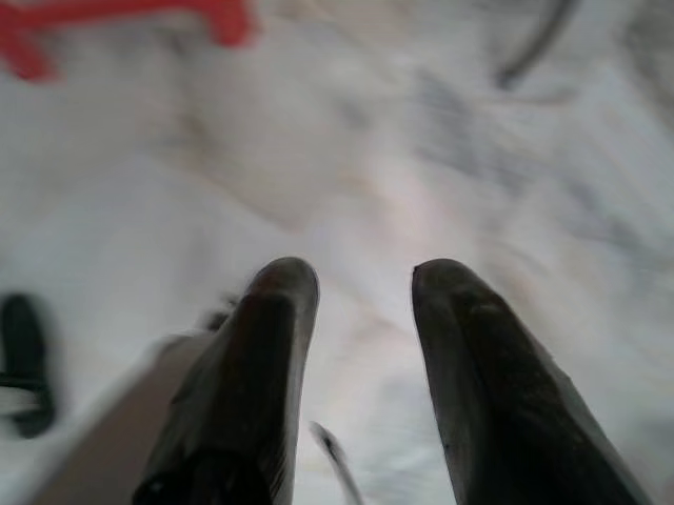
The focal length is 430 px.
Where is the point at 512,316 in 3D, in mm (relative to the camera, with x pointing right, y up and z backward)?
(29, -11, -69)

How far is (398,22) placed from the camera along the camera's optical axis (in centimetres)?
68.7

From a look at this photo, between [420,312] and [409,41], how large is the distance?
69.6 centimetres

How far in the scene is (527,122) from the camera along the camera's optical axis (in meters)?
0.716

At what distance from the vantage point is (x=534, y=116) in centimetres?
71.9

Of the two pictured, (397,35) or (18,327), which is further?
(397,35)

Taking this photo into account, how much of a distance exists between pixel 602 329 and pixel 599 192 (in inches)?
9.58

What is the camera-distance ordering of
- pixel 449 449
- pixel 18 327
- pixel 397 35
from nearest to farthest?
1. pixel 449 449
2. pixel 18 327
3. pixel 397 35

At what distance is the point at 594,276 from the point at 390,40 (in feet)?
1.752

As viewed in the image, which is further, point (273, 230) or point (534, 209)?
point (534, 209)

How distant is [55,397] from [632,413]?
94.1cm

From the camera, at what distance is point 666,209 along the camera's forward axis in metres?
0.762

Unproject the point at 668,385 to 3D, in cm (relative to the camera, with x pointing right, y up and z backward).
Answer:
(60.8, -25.4, -77.0)

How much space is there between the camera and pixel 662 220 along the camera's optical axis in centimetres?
76.1

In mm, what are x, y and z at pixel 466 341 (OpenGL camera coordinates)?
(20, -15, -65)

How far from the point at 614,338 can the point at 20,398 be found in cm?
93.8

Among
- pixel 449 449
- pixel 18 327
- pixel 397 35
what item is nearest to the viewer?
pixel 449 449

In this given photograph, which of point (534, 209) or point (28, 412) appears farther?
point (534, 209)

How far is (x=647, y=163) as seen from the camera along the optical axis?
0.756 metres

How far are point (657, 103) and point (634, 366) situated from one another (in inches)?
18.62

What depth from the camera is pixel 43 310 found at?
59.0 cm

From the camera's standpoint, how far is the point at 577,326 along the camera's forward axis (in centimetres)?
74.0

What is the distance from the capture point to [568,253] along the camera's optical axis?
733 millimetres
